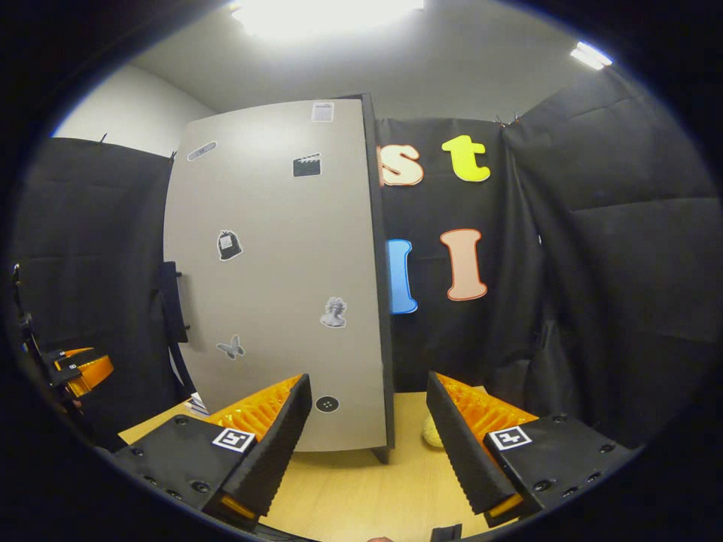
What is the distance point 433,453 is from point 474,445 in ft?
1.855

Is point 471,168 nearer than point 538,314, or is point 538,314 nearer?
point 538,314

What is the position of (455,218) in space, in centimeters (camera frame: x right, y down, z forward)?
(35.8, -23.0, 86.4)

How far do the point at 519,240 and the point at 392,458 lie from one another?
2.999ft

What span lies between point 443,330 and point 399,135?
0.950m

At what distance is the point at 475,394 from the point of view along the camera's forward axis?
0.104m

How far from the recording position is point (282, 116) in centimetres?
27.6

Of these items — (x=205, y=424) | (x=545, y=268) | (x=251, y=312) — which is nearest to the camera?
(x=205, y=424)

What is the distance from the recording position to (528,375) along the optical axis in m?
0.675

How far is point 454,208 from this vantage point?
0.866m

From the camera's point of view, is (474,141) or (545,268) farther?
(474,141)

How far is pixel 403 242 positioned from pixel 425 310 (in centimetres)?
29.6

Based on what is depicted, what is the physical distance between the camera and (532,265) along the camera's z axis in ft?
2.390

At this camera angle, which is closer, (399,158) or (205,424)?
(205,424)

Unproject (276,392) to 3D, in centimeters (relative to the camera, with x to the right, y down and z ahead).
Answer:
(-4.9, 7.8, 11.6)

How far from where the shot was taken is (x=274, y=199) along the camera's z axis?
28.2 cm

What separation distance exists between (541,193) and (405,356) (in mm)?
874

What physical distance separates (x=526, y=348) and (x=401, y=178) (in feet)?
2.950

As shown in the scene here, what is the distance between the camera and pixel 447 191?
0.874 m

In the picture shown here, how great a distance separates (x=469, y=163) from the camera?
0.862 m

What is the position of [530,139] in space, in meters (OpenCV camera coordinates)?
(0.667, -0.604, 0.653)

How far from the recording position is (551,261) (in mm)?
650

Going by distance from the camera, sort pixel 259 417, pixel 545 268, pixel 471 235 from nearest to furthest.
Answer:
pixel 259 417, pixel 545 268, pixel 471 235
